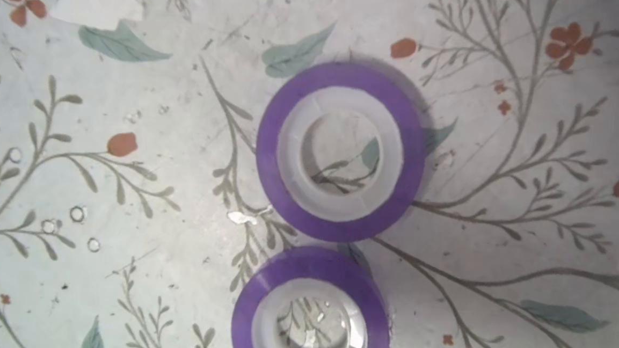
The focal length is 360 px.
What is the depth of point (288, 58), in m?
0.12
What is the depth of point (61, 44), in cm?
12.5
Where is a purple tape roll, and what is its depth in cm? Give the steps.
Position in the image: (307, 262)
Endpoints: (232, 330), (388, 330)
Apparent span = 388 - 232 = 156 px
Real span ≈ 5.6 cm
Depth = focal length × real span / apparent span = 360 × 5.6 / 156 = 12.9 cm
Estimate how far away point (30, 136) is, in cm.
13.0
